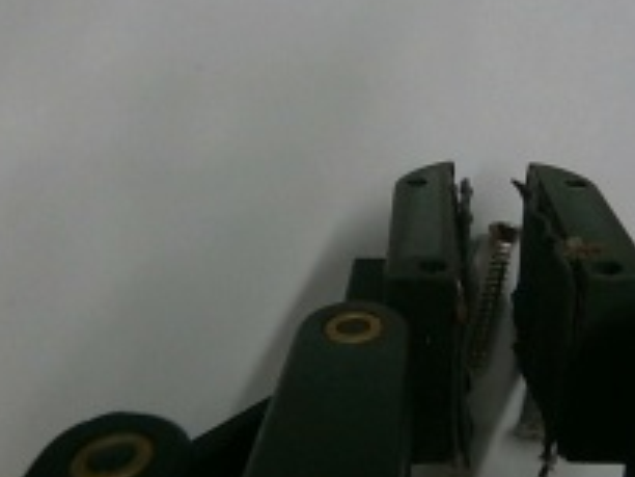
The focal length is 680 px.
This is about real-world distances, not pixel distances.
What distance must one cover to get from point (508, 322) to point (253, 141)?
5.6 centimetres

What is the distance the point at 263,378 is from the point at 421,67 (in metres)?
0.065

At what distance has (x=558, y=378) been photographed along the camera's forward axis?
77 millimetres

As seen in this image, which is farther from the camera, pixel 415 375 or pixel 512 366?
pixel 512 366

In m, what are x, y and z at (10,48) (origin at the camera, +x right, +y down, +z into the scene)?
(-0.055, -0.035, 0.131)

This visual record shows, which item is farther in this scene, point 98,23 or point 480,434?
point 98,23

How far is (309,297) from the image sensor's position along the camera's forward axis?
0.115 meters

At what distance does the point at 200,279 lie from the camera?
11.6cm

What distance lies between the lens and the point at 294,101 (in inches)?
5.00

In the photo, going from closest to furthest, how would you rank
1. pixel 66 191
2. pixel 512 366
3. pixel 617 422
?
pixel 617 422 → pixel 512 366 → pixel 66 191

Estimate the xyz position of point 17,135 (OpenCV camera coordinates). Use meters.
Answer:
(-0.051, -0.018, 0.125)

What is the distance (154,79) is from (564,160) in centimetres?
7.8

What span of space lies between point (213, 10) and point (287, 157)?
3.5cm

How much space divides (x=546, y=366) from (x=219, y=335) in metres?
0.054

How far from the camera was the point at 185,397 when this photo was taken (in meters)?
0.110

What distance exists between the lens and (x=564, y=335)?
0.245ft

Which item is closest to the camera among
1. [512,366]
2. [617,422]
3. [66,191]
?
[617,422]

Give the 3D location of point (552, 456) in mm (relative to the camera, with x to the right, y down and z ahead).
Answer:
(37, 34, 103)

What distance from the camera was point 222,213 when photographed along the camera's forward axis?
0.120m

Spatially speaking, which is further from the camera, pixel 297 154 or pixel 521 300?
pixel 297 154

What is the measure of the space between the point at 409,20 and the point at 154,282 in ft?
0.228

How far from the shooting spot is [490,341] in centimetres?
9.6

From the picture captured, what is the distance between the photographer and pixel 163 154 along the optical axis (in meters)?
0.124
